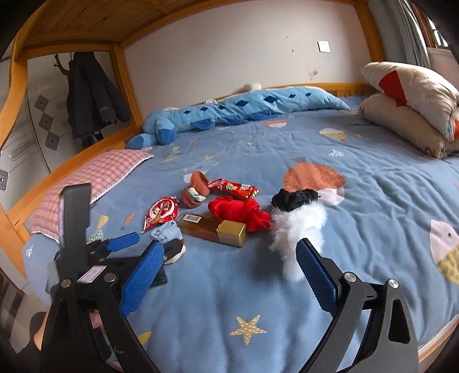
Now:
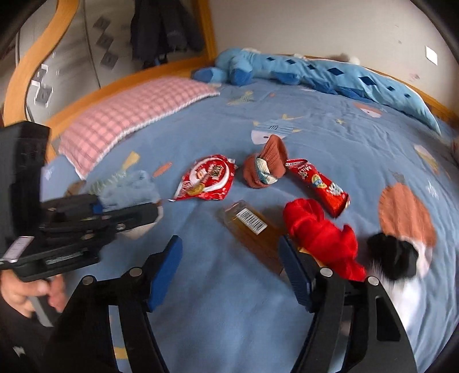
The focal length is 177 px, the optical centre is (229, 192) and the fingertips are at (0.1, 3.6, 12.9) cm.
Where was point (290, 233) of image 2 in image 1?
[215, 215]
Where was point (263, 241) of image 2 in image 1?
[202, 225]
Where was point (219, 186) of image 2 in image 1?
[170, 213]
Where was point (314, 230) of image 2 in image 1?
[227, 206]
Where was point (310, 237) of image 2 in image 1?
[226, 211]
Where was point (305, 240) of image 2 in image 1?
[224, 214]
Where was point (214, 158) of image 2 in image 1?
[162, 199]
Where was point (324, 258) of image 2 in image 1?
[239, 218]
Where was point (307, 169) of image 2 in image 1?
[222, 183]
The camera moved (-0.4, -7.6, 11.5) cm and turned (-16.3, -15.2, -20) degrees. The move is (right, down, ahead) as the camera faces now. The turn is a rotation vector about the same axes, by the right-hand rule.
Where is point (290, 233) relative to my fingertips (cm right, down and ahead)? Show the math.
Match in image 1: (215, 215)
Lens distortion: small
Without the rotation = (215, 215) rotated by (16.3, 15.2, 20) degrees = (264, 167)
Parallax in y = 167 - 233 = -66 px
Pixels from centre = 167 - 192 = -25 px
Depth = (focal length · move down - pixels from centre · move ahead) / parallax = (177 · (-7.6) - (-25) · 11.5) / (-66) = (-1345.2 - (-287.5)) / (-66) = -1057.7 / (-66) = 16.0 cm
Right of the camera ≈ 6.0 cm
Down from the camera ≈ 4.0 cm
From the fingertips = (right, down, depth) - fingertips = (6.0, 4.0, 16.0) - (0.1, 3.6, 12.9) = (5.9, 0.4, 3.1) cm
Is that point where the fingertips would close? no
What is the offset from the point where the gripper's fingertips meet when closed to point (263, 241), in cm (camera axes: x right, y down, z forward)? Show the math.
Match in image 1: (202, 225)
Lens distortion: small
Without the rotation = (202, 225) rotated by (16.3, 15.2, 20) degrees = (248, 172)
Parallax in y = 172 - 241 = -69 px
Pixels from centre = 172 - 192 = -20 px
Depth = (focal length · move down - pixels from centre · move ahead) / parallax = (177 · (-7.6) - (-20) · 11.5) / (-69) = (-1345.2 - (-230)) / (-69) = -1115.2 / (-69) = 16.2 cm
Right of the camera ≈ 3.2 cm
Down from the camera ≈ 4.7 cm
From the fingertips = (right, down, depth) - fingertips = (3.2, 4.7, 16.2) - (0.1, 3.6, 12.9) = (3.1, 1.1, 3.3) cm
Is that point where the fingertips would close? no
